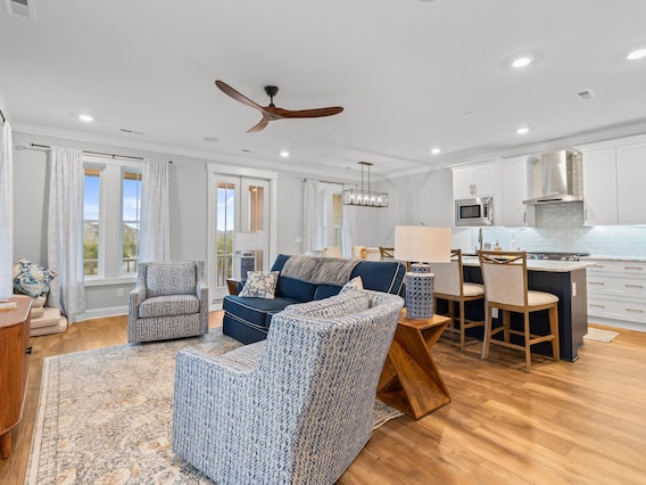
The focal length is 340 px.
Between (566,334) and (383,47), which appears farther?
(566,334)

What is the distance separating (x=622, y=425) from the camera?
7.14ft

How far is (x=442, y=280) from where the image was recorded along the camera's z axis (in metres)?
3.70

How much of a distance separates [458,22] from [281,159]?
4.47 m

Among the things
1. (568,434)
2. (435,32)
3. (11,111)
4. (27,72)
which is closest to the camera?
(568,434)

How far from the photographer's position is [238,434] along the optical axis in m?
1.46

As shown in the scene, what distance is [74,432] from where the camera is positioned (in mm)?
2059

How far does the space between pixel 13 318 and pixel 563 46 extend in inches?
165

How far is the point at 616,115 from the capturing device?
13.6 feet

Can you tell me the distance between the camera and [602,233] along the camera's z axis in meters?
4.99

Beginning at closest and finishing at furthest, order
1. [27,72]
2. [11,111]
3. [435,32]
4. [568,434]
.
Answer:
[568,434] < [435,32] < [27,72] < [11,111]

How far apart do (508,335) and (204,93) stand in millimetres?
4008

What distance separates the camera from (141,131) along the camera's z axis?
4717 millimetres

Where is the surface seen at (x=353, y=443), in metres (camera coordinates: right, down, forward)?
(0.15, 1.01, 1.72)

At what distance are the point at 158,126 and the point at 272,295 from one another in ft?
9.03

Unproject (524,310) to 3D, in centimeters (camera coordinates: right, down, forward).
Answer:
(182, 61, 308)

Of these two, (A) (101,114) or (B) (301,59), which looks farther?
(A) (101,114)

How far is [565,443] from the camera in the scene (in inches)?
78.2

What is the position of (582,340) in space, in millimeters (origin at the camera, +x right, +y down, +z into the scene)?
(2878, 1090, 3777)

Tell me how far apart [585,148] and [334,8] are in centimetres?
452

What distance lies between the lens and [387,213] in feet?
26.3

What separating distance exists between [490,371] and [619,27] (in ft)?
9.23

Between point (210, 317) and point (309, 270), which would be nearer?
point (309, 270)
